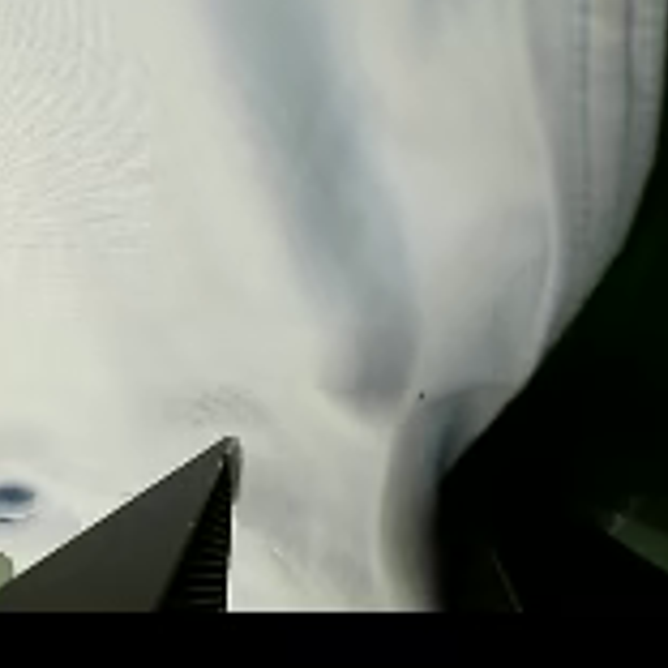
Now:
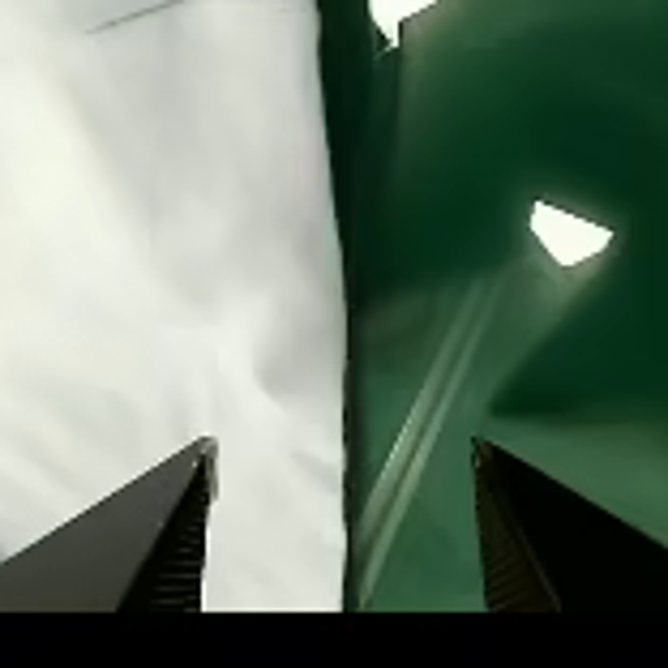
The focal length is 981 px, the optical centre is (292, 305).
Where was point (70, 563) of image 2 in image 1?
on the gripper
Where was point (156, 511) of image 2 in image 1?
on the gripper
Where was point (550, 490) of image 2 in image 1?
on the gripper
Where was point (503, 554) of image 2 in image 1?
on the gripper
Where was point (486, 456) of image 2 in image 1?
on the gripper
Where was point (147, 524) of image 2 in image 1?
on the gripper
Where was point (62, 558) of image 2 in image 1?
on the gripper
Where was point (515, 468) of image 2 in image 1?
on the gripper
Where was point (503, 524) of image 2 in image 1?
on the gripper
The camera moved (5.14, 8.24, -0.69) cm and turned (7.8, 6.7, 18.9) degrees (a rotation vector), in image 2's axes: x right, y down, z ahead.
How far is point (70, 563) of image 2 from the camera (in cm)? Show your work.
Same point in image 1: it moves with the camera, so can't triangulate
Depth by eye ≈ 11.7 cm
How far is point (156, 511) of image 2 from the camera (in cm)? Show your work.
Same point in image 1: it moves with the camera, so can't triangulate
Depth by eye ≈ 13.3 cm
